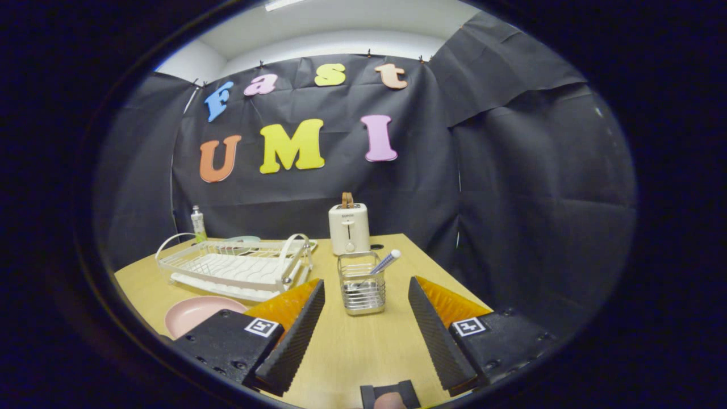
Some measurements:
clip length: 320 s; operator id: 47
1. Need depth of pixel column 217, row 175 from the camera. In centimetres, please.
74.6 cm
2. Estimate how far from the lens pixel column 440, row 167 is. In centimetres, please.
88.2 cm
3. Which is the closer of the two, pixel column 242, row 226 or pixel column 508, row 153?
Pixel column 508, row 153
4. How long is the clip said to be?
320 s
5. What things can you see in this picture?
There are colourful letters on black curtains, and a table with a toaster, a dish rack, a pink dish, a metal wire holder and a bottle, plus two gripper jaws in front.
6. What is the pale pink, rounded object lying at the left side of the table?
A pink plate or shallow dish
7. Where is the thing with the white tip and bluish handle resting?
It is sticking out of the metal wire holder on the table.
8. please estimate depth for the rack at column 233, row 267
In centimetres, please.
39.2 cm
